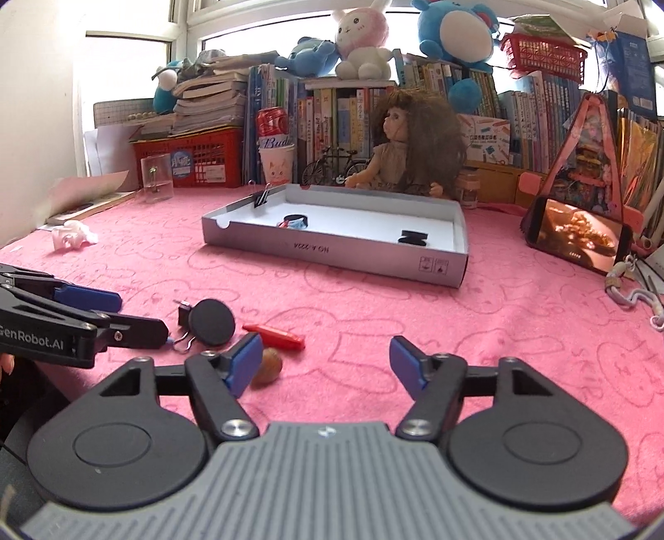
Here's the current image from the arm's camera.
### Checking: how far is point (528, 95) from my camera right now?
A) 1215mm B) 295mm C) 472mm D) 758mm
C

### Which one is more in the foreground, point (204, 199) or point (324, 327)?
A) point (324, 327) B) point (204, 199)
A

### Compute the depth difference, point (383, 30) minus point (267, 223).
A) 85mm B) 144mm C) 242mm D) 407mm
B

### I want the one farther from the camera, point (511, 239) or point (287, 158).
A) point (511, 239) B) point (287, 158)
B

